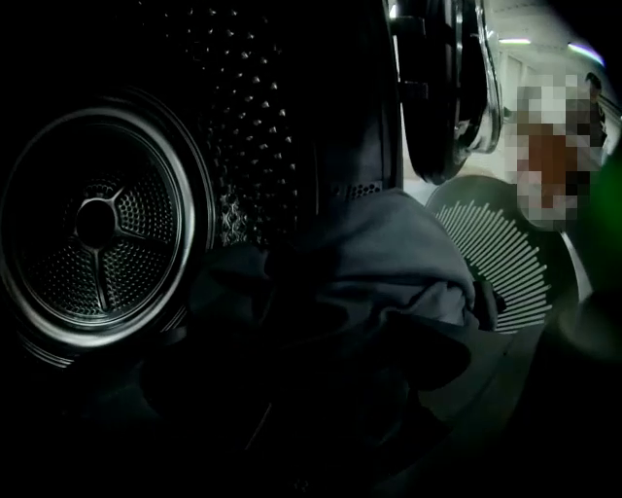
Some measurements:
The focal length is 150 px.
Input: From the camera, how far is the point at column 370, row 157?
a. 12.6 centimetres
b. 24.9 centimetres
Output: a
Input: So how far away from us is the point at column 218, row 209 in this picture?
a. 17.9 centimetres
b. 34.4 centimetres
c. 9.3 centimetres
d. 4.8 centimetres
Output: b
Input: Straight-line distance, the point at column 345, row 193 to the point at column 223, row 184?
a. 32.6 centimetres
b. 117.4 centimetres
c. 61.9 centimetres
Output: a
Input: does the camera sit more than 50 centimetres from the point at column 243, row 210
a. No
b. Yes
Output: a
